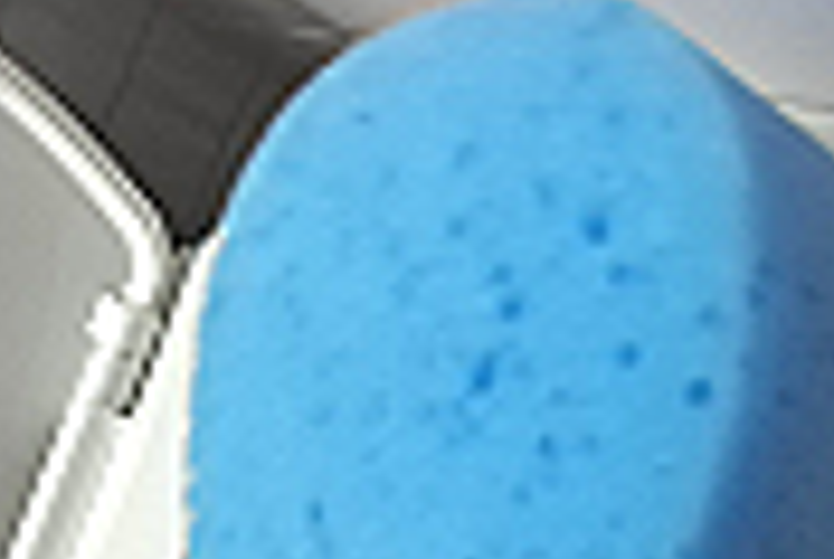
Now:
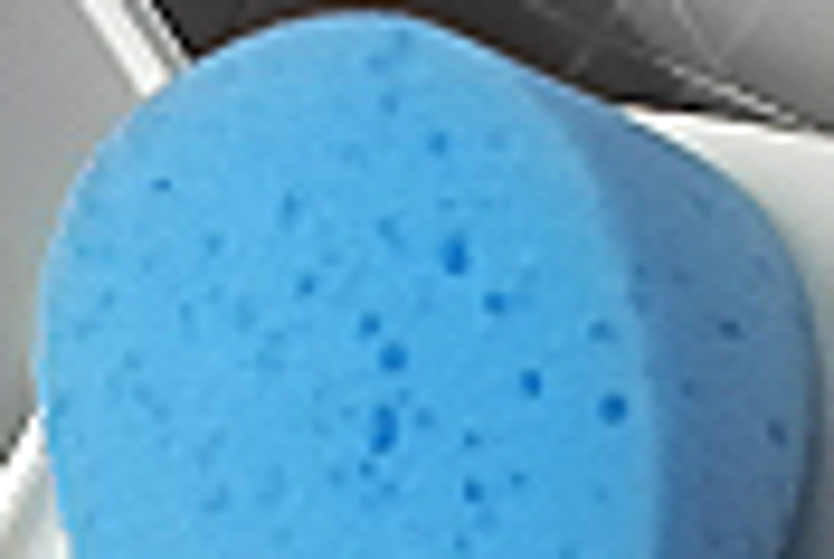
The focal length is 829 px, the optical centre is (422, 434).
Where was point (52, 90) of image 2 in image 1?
[41, 210]
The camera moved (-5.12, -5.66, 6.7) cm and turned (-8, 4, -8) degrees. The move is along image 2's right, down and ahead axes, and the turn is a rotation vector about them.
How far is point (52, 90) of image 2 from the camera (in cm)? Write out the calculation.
In image 1: (41, 210)
Lens distortion: small
Corrected for the turn = (41, 210) rotated by (8, -4, 8) degrees = (-8, 8)
Shift in y = 8 − 90 = -82 px
Pixels from centre = 8 − 434 = -426 px
Depth = (focal length × move down − pixels from centre × move ahead) / shift = (829 × (-5.66) − (-426) × 6.7) / (-82) = (-4692.14 − (-2854.2)) / (-82) = -1837.94 / (-82) = 22.4 cm
